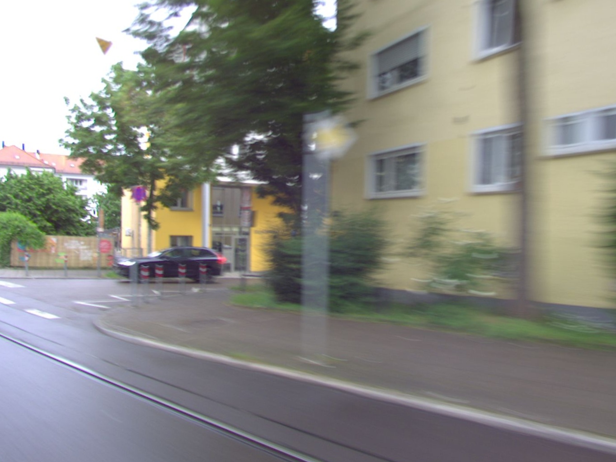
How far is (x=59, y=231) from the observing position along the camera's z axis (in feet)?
99.4

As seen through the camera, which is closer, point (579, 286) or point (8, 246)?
point (579, 286)

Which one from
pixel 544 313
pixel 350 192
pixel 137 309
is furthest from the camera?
pixel 350 192

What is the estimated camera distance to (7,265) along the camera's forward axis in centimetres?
2309

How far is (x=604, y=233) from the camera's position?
7.63 meters

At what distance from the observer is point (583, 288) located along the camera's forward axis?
7.93m

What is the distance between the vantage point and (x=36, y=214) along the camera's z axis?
28.4 m

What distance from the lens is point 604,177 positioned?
25.1 ft

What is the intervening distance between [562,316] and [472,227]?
3.20 m

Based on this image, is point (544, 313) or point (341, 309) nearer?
point (544, 313)

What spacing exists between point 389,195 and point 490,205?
11.5 feet

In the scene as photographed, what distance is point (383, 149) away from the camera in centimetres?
1280

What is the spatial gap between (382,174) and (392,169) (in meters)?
0.78

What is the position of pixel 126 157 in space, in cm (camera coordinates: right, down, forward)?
(-999, -395, 2513)

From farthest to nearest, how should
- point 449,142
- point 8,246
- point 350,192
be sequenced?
1. point 8,246
2. point 350,192
3. point 449,142

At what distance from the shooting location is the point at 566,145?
27.4 feet

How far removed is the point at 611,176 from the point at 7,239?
25406 millimetres

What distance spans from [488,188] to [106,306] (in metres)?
10.3

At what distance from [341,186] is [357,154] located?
122cm

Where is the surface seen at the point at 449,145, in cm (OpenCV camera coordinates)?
(336, -197, 1069)

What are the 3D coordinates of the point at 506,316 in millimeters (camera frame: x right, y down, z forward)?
(3527, 1472, 7905)

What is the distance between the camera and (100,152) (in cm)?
2002

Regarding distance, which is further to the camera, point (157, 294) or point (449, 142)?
point (157, 294)
